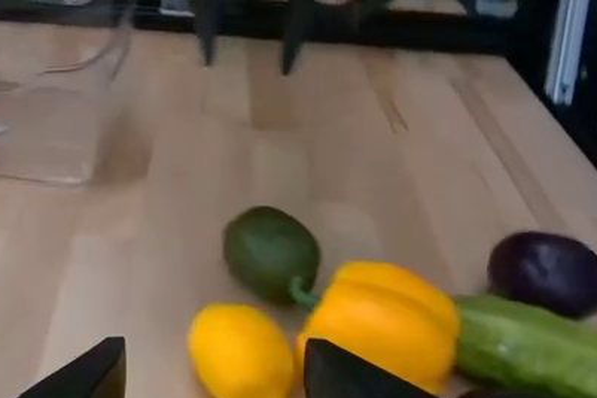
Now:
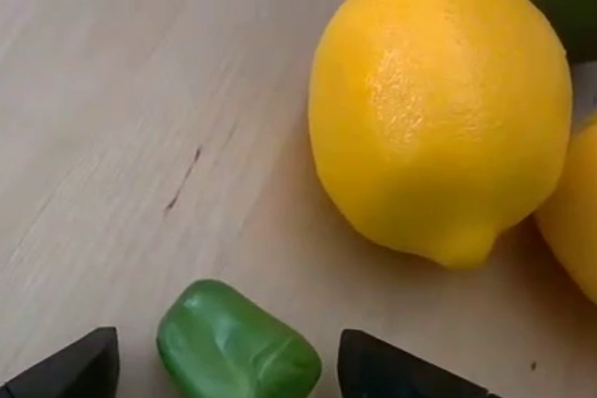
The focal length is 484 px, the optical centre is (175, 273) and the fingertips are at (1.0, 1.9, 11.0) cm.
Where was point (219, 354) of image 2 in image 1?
out of view
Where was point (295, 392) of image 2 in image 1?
out of view
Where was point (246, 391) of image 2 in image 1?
out of view
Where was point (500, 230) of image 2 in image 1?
[284, 392]
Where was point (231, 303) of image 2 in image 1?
out of view
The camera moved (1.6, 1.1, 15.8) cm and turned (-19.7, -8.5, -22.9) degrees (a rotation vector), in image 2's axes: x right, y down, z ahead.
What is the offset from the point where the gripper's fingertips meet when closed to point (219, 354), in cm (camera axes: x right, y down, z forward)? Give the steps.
Same point in image 1: out of view, so can't triangulate
Estimated depth ~ 10.2 cm
Right of the camera = (x - centre x) * depth / focal length = (219 - 175) * 10.2 / 484 = 0.9 cm
Down from the camera = (y - centre y) * depth / focal length = (354 - 273) * 10.2 / 484 = 1.7 cm
From the fingertips = (right, down, depth) - fingertips = (0.9, 1.7, 10.2) - (1.0, 1.9, 11.0) = (-0.1, -0.2, -0.8) cm
Would closing now pinch that exact spot? yes
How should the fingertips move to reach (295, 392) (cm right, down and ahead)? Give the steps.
Same point in image 1: out of view, so can't triangulate
Estimated depth ~ 9.8 cm
Right of the camera = (x - centre x) * depth / focal length = (295 - 175) * 9.8 / 484 = 2.4 cm
Down from the camera = (y - centre y) * depth / focal length = (392 - 273) * 9.8 / 484 = 2.4 cm
From the fingertips = (right, down, depth) - fingertips = (2.4, 2.4, 9.8) - (1.0, 1.9, 11.0) = (1.4, 0.5, -1.2) cm
Would closing now pinch that exact spot? yes
